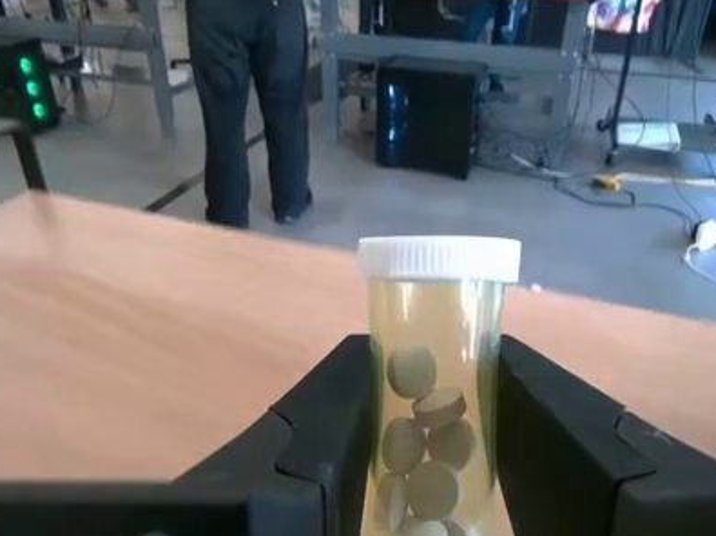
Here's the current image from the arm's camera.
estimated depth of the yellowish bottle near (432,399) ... 10.0 centimetres
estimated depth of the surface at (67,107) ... 388.8 centimetres
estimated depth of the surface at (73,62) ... 365.3 centimetres
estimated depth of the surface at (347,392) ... 7.9 centimetres
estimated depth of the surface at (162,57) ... 333.4 centimetres
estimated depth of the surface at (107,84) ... 401.9 centimetres
